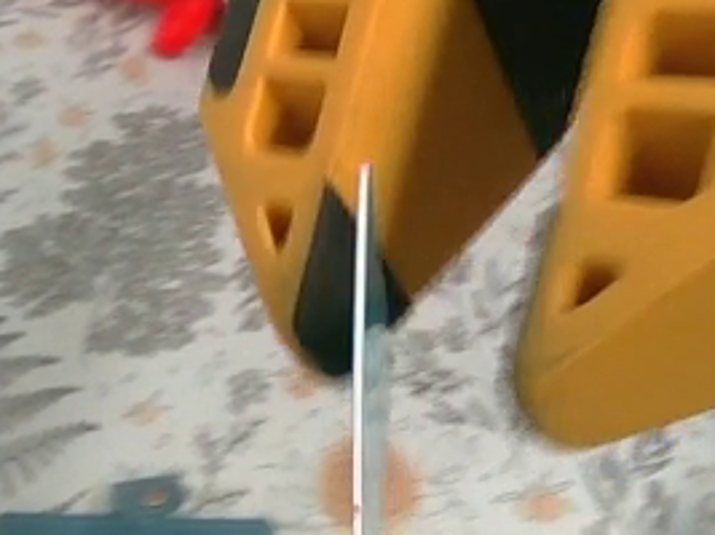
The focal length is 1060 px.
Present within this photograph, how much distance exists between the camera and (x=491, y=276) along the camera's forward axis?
19.36 inches

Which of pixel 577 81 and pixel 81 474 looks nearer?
pixel 577 81

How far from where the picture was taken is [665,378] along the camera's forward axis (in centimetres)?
11.0

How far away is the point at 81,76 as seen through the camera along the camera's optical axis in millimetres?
556

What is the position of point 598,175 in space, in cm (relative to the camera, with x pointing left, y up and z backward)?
(-2.5, 1.0, -10.8)

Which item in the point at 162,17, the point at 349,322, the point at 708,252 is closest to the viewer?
the point at 708,252

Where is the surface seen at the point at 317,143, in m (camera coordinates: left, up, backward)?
(0.005, 0.015, -0.124)

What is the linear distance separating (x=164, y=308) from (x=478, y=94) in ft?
1.101

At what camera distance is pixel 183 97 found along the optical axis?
0.551 metres

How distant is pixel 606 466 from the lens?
433 mm

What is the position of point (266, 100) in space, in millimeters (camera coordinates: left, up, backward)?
(12, 21, -133)

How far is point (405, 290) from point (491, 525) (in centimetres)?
29.7

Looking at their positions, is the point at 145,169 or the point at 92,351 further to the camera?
the point at 145,169

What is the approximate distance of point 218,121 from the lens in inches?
5.30

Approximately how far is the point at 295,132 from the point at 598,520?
322 mm

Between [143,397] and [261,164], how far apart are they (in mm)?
323

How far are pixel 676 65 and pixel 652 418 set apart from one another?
38 millimetres

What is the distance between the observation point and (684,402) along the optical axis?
0.114 meters

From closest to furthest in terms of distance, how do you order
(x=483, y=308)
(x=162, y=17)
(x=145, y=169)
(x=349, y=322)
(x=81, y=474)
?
(x=349, y=322) → (x=81, y=474) → (x=483, y=308) → (x=145, y=169) → (x=162, y=17)

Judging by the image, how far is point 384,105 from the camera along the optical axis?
0.419 feet

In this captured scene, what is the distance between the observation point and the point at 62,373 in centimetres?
44.0

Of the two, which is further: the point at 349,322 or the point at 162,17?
the point at 162,17

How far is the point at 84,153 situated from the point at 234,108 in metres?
0.407
